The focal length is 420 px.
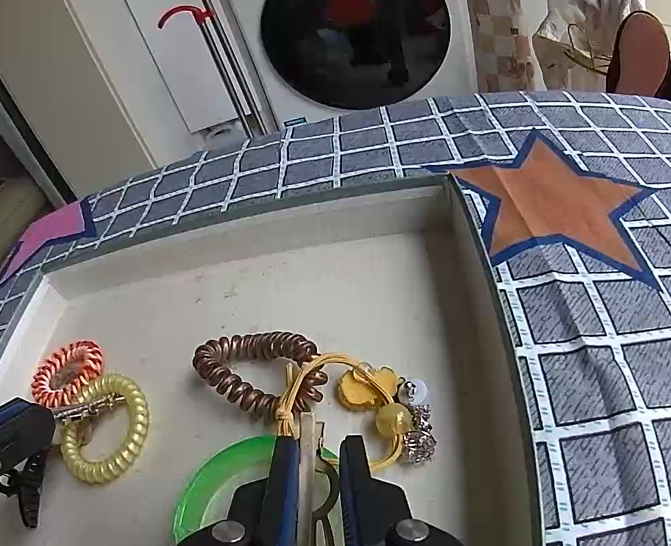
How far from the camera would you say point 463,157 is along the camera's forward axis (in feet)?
0.918

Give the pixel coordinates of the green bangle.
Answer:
[218,487]

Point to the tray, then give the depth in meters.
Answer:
(505, 372), 0.132 meters

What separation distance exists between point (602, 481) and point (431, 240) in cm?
14.7

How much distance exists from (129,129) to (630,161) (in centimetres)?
96.6

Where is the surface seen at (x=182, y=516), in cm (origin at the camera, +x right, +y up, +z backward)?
(-5.7, -8.9, -13.0)

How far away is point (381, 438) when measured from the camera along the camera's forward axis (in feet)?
0.496

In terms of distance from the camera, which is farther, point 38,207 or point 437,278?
point 38,207

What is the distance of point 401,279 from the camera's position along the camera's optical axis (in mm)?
210

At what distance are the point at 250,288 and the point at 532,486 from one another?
0.573 ft

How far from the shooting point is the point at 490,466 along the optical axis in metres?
0.131

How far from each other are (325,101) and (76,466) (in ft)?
3.759

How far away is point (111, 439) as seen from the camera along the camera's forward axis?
17.7 centimetres

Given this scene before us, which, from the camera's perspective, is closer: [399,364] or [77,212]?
[399,364]

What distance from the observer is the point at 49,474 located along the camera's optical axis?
0.169m

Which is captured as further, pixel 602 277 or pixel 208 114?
pixel 208 114

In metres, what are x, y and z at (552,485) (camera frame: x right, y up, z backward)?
(0.080, -0.073, -0.123)

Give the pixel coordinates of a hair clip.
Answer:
[310,494]

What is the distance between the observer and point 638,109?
0.295 metres

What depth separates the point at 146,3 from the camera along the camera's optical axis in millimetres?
907
